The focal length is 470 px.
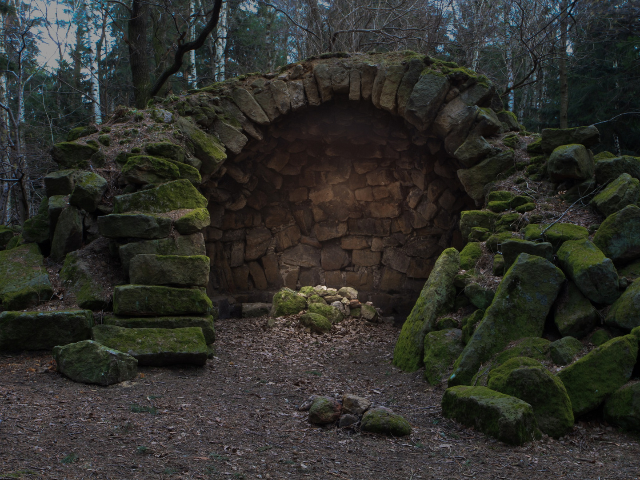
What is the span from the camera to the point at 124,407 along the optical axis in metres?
3.41

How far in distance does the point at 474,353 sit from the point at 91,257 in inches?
177

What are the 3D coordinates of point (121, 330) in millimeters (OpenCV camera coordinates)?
(-1936, 884, 4702)

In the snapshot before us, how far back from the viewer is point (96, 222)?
6168 mm

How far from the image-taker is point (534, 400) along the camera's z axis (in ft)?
10.7

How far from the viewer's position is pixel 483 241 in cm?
608

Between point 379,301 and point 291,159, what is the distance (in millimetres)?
3438

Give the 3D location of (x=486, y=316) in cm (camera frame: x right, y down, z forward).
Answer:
(156, 71, 440)

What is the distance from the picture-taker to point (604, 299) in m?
4.28

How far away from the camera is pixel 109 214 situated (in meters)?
5.61

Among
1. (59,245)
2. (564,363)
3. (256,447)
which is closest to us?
(256,447)

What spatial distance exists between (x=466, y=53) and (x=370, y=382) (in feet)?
32.7

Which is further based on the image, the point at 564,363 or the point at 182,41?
the point at 182,41

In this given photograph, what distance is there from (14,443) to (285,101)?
6.57 metres

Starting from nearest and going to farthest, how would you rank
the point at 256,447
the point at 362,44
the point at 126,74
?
the point at 256,447
the point at 362,44
the point at 126,74

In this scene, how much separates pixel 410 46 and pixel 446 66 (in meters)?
4.72

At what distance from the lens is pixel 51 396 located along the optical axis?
3548mm

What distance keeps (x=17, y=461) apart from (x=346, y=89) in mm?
7093

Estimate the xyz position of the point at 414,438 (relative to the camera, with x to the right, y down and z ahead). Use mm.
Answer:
(622, 1306, 3108)

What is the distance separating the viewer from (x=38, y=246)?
20.1 ft

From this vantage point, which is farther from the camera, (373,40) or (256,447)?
(373,40)

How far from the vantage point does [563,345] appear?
3.85 meters

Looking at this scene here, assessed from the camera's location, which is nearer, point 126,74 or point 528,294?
point 528,294
